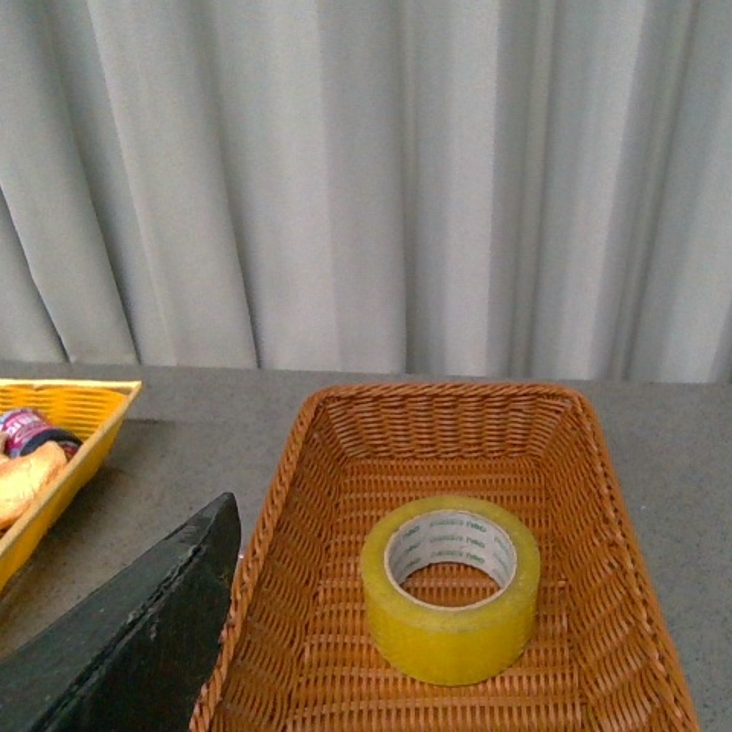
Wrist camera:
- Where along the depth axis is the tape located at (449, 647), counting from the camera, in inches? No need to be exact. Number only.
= 13
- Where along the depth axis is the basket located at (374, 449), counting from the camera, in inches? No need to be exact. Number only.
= 21
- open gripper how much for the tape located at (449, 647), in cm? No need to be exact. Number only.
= 10
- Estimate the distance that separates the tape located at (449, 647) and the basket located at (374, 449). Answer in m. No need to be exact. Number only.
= 0.23
